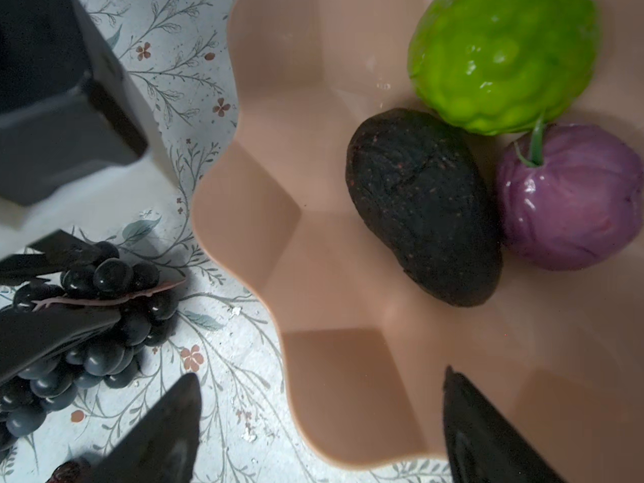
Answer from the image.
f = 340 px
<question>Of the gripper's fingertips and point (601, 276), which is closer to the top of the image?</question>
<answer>point (601, 276)</answer>
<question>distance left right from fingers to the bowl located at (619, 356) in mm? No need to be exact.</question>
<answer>right by 118 mm</answer>
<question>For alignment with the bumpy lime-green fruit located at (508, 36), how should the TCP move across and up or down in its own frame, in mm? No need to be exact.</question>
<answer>right by 67 mm / up by 81 mm</answer>
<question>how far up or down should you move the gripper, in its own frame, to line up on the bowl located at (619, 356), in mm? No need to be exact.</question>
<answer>down by 25 mm</answer>
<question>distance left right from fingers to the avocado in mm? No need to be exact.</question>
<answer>right by 40 mm</answer>
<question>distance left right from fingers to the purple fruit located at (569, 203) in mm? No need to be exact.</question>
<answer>right by 92 mm</answer>
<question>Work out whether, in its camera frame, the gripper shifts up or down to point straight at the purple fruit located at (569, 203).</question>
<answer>up</answer>
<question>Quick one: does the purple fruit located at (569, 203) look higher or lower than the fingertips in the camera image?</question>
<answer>higher</answer>
